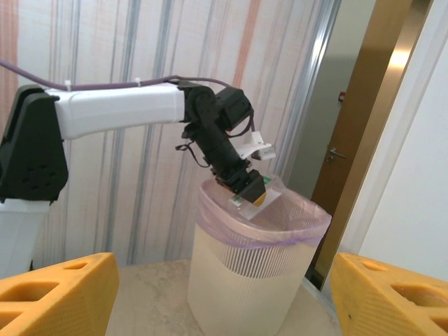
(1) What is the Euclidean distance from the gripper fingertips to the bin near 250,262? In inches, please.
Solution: 16.7 inches.
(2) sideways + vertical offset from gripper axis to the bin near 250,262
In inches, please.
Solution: Right 1.8 inches / down 11.9 inches.
